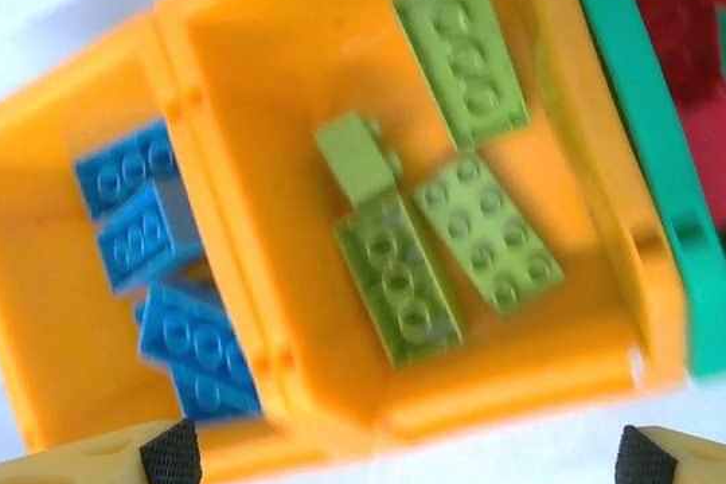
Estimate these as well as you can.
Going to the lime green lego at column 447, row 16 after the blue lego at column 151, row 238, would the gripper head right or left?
right
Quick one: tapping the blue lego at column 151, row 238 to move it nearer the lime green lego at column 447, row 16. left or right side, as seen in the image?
left
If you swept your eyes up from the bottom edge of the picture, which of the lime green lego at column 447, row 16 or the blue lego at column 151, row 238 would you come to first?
the blue lego
